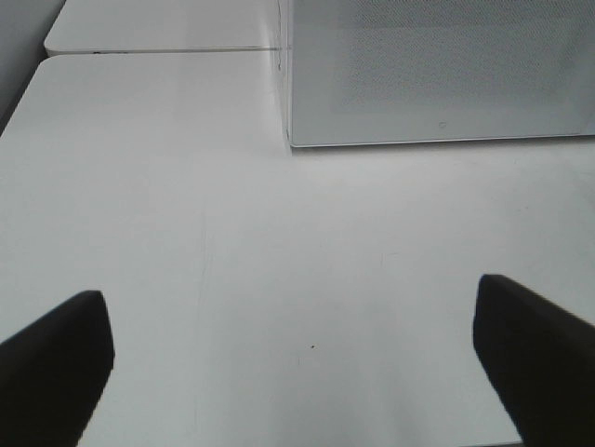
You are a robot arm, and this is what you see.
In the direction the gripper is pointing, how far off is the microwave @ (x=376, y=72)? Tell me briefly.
Depth-wise, along the approach, the microwave @ (x=376, y=72) lies in front of the fingers by 344 mm.
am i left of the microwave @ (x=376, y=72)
yes
